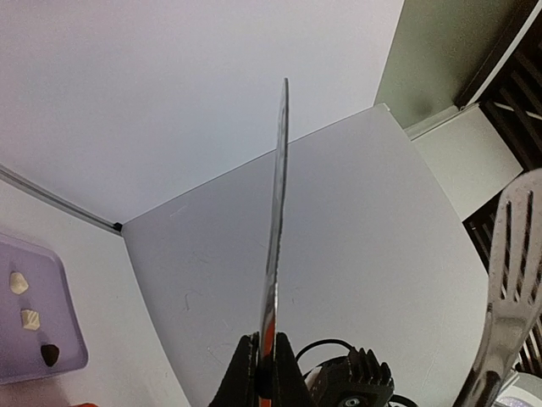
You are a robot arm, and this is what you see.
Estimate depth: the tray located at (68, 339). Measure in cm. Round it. 37 cm
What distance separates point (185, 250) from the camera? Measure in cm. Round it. 82 cm
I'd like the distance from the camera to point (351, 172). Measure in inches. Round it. 34 in
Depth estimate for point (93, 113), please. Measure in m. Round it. 0.44 m
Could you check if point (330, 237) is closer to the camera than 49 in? yes
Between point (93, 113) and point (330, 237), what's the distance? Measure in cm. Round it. 66 cm
